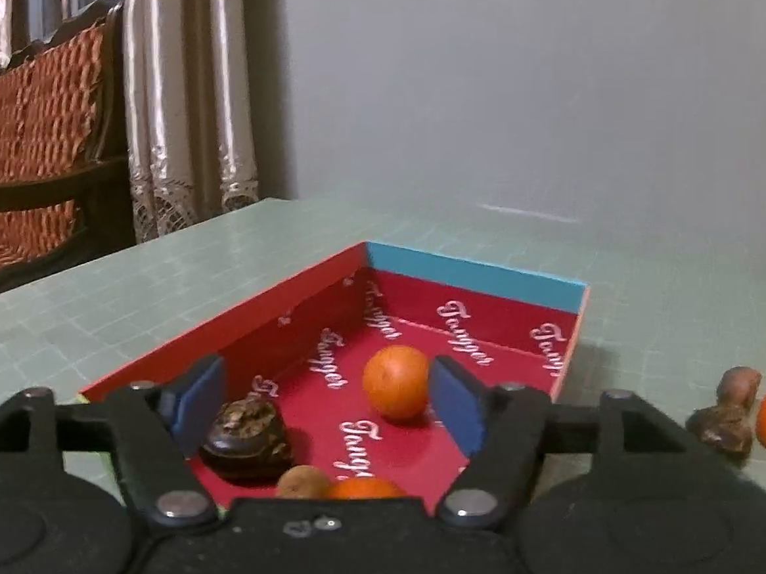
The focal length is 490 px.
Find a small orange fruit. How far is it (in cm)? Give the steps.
Location: (397, 372)
Edge pixels: (395, 345), (395, 421)
Apparent size = 421 − 345 = 76 px
True size ≈ 4.1 cm
Depth = focal length × true size / apparent size = 490 × 4.1 / 76 = 26.4 cm
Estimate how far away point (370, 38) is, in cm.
62.6
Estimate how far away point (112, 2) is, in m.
0.837
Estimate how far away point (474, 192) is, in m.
0.593
